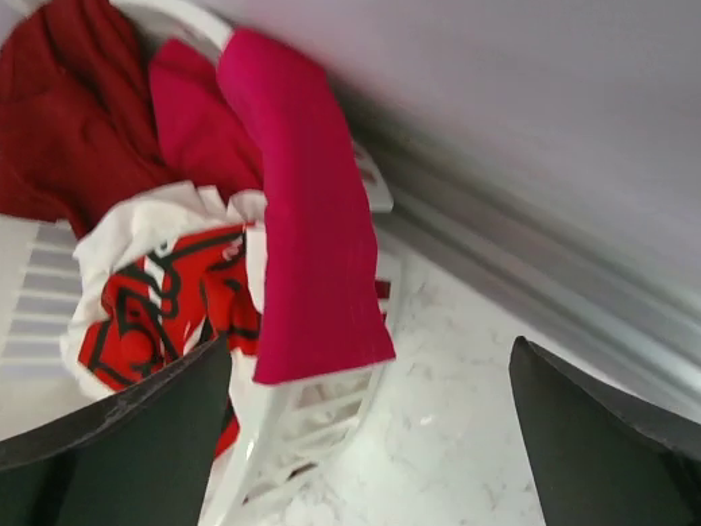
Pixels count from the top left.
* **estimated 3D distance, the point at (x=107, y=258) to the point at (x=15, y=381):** 17.0 cm.
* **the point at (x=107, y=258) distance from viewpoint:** 41.0 cm.
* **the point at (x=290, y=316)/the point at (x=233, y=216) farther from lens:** The point at (x=233, y=216).
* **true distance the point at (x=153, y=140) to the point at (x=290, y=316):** 21.6 cm.
